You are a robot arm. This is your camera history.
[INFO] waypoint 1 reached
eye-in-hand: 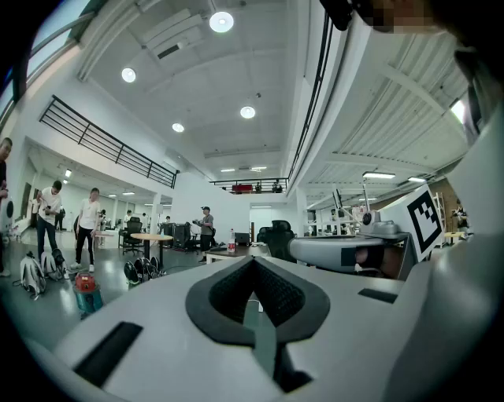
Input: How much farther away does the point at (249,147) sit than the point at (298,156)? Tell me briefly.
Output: 2.6 m, approximately.
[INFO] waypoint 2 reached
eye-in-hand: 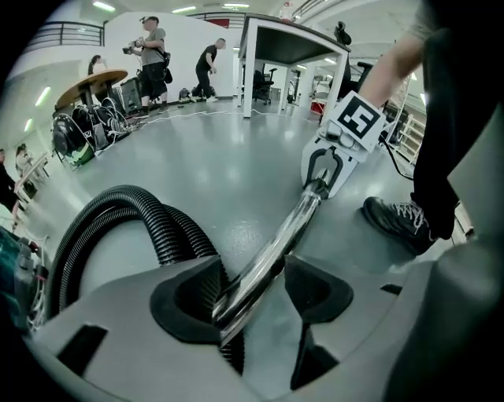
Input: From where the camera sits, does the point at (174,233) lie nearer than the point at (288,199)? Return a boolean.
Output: true
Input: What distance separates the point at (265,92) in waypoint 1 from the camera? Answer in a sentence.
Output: That's 3.4 m.
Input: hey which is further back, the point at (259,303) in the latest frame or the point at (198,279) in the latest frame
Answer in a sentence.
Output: The point at (259,303) in the latest frame is the more distant one.
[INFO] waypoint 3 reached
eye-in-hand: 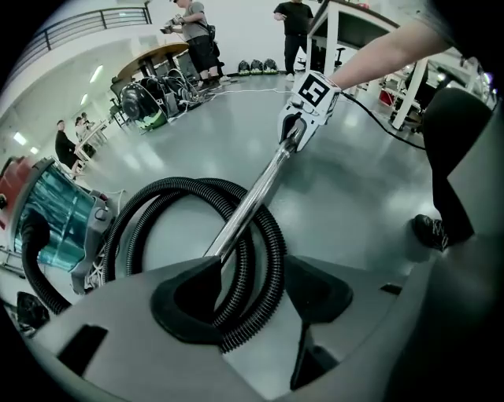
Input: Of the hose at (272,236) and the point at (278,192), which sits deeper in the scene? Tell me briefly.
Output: Probably the point at (278,192).
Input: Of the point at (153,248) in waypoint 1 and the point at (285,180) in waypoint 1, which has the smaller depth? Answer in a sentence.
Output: The point at (153,248) in waypoint 1 is nearer the lens.
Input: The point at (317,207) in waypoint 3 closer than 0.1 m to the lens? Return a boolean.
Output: false
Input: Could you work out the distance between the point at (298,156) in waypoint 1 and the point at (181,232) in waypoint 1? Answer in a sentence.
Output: It comes to 5.2 m.
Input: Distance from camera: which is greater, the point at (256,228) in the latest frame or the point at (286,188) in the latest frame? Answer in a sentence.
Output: That would be the point at (286,188) in the latest frame.
